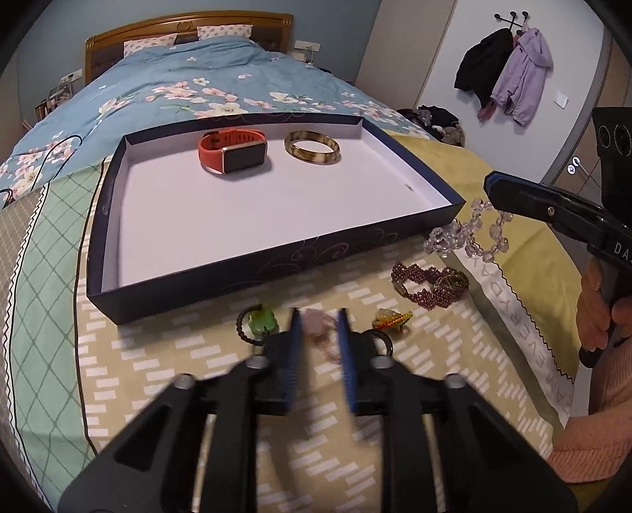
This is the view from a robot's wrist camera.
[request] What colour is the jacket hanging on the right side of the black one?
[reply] It is light purple.
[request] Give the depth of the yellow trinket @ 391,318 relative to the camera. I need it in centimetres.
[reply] Approximately 13cm
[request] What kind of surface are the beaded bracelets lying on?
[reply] A patterned bedspread
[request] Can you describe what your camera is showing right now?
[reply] My black gripper is over a bed where a shallow open box holds a watch and a bangle, with beaded bracelets and small trinkets lying around it, and another hand-held device is on the right.
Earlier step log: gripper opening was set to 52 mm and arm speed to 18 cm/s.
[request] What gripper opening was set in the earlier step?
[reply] 52 mm
